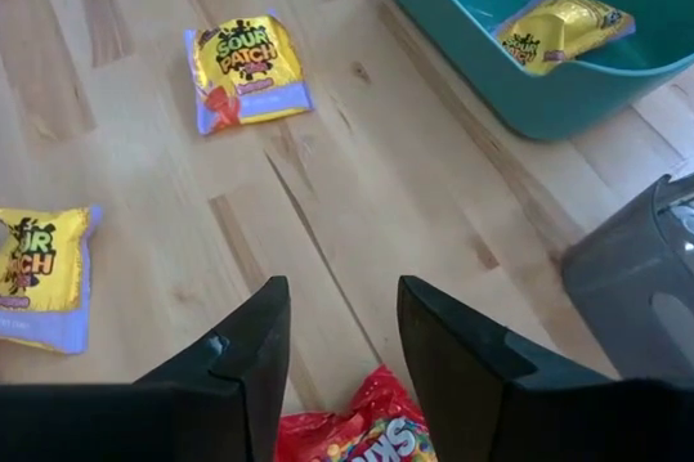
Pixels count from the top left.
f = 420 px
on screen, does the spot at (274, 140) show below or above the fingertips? above
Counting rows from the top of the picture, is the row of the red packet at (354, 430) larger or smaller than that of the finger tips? larger
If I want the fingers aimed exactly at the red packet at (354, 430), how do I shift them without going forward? 1 cm right, 9 cm down
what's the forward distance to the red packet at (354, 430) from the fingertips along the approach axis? 5 cm
